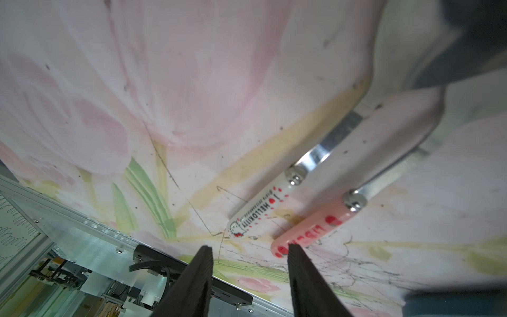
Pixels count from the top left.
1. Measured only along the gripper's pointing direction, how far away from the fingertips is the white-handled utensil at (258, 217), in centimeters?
1.6 centimeters
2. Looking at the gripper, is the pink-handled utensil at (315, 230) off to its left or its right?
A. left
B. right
B
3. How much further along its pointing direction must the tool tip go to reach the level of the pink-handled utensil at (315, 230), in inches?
0.3 inches
